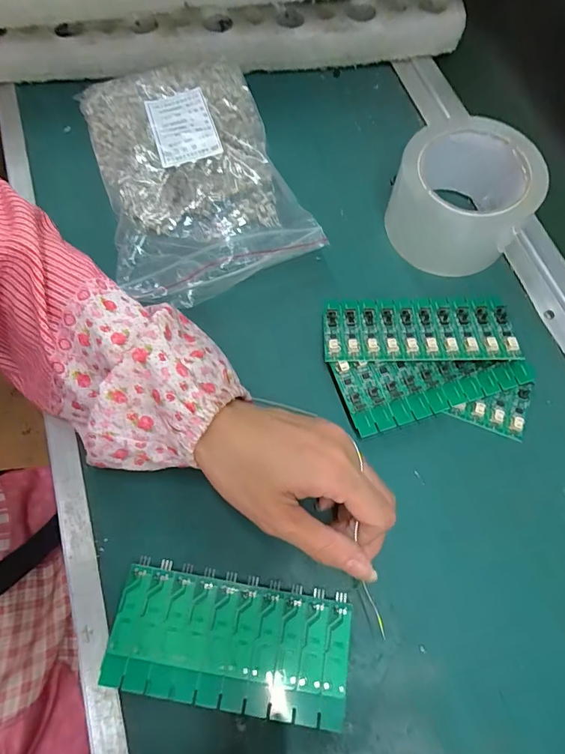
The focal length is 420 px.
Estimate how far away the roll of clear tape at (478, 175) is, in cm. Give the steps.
Endpoints: (390, 195), (546, 195)
Actual size ≈ 12.5 cm
Size in pixels = 546 - 390 = 156 px
Depth = focal length · actual size / size in pixels = 420 · 12.5 / 156 = 33.7 cm
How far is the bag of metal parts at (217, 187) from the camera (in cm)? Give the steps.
Endpoints: (134, 74), (230, 288)
Actual size ≈ 19.8 cm
Size in pixels = √((230 - 134)² + (288 - 74)²) = 235 px
Depth = focal length · actual size / size in pixels = 420 · 19.8 / 235 = 35.4 cm
